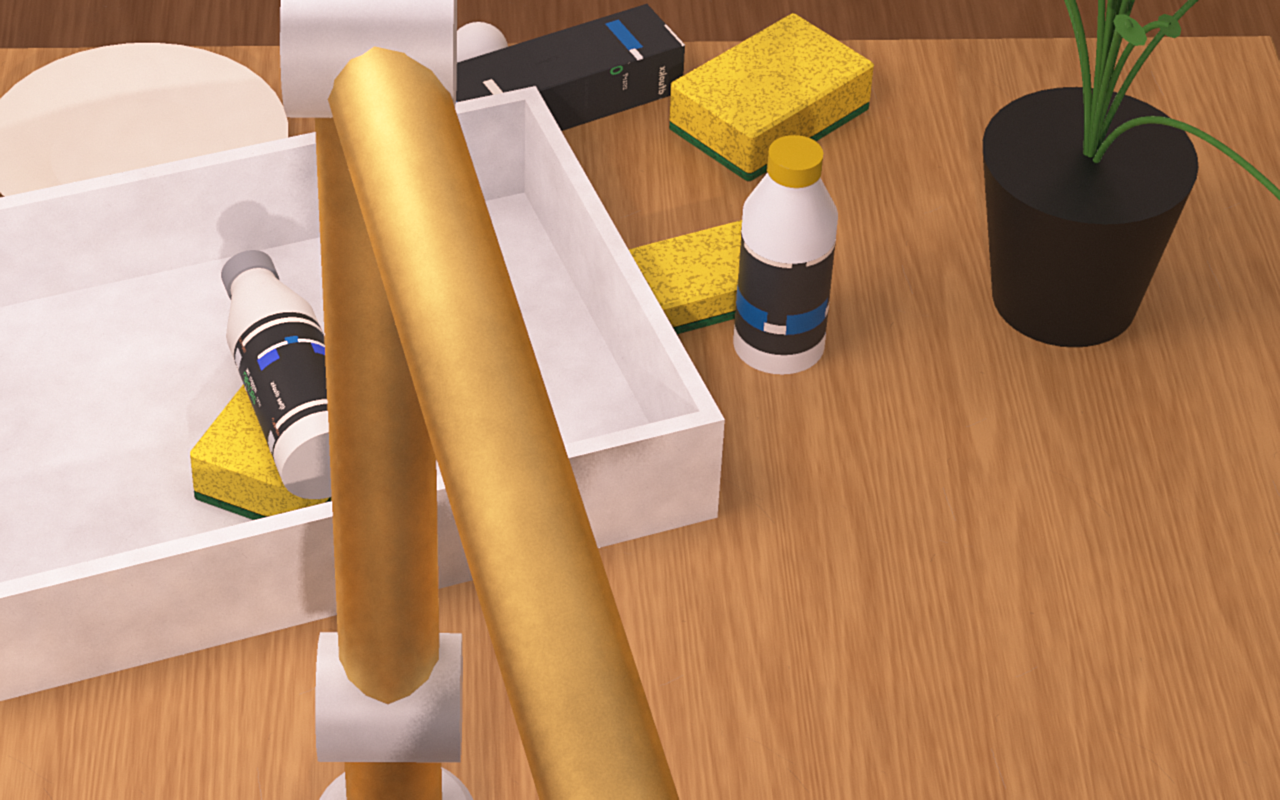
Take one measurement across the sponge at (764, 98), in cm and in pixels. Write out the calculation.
Actual size ≈ 11.8 cm
Edge pixels: (692, 143), (848, 48)
Apparent size = √((848 − 692)² + (143 − 48)²) = 183 px
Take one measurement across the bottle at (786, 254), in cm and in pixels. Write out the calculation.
Actual size ≈ 5.2 cm
Edge pixels: (740, 250), (833, 258)
Apparent size = √((833 − 740)² + (258 − 250)²) = 93 px
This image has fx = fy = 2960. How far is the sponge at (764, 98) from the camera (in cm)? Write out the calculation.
Depth = focal length × actual size / apparent size = 2960 × 11.8 / 183 = 190.9 cm
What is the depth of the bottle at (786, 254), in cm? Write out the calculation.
Depth = focal length × actual size / apparent size = 2960 × 5.2 / 93 = 165.5 cm
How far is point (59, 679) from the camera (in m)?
1.513
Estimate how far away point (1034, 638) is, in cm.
156.1
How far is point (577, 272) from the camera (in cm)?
173.3
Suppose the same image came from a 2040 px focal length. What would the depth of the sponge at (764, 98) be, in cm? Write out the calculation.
Depth = focal length × actual size / apparent size = 2040 × 11.8 / 183 = 131.5 cm
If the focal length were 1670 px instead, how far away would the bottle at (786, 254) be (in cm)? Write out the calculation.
Depth = focal length × actual size / apparent size = 1670 × 5.2 / 93 = 93.4 cm
